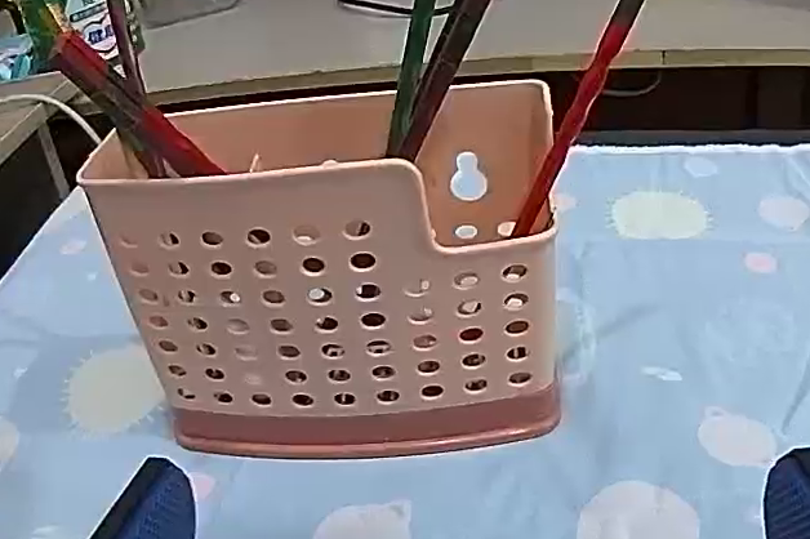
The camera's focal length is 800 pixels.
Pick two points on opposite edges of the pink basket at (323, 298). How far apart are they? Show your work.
True size: about 15.8 cm
Opposite edges: (311, 99), (341, 456)
Size in pixels = sqrt((341 - 311)^2 + (456 - 99)^2) = 358 px
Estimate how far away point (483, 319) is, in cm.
31.8
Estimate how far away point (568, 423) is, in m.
0.35
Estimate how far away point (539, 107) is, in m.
0.32
